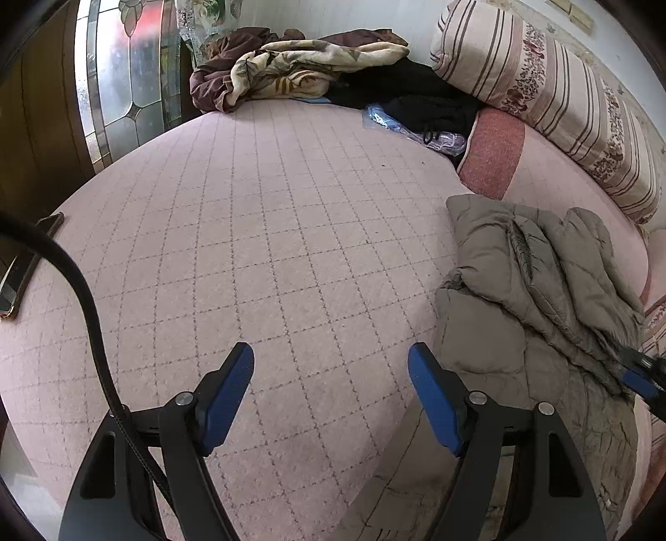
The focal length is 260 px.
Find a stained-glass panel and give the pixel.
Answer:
[125, 75]

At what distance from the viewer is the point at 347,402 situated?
16.2cm

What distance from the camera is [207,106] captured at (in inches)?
15.74

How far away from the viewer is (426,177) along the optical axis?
0.394 m

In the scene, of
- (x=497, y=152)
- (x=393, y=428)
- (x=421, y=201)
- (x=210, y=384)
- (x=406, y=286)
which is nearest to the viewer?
(x=210, y=384)

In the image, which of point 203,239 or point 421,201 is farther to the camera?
point 421,201

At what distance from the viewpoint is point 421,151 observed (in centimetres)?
45.2

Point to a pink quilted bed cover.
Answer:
(258, 233)

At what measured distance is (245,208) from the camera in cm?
25.9

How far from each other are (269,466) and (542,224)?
1.119ft

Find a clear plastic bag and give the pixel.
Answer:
(400,125)

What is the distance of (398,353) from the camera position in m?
0.194

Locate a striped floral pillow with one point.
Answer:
[554,96]

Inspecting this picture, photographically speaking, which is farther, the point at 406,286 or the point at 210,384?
the point at 406,286

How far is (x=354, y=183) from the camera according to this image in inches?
13.00

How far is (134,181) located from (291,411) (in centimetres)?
35.0

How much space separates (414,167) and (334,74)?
318 millimetres

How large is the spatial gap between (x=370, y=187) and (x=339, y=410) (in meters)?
0.282

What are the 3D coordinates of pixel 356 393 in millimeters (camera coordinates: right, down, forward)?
(17, 81, 168)

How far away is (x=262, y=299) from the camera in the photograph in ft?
0.651

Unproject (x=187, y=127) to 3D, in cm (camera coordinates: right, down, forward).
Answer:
(-27.7, -28.9, 37.1)

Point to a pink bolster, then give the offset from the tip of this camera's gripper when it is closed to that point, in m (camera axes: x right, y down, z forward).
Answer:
(495, 154), offset (0.347, -0.297, 0.283)
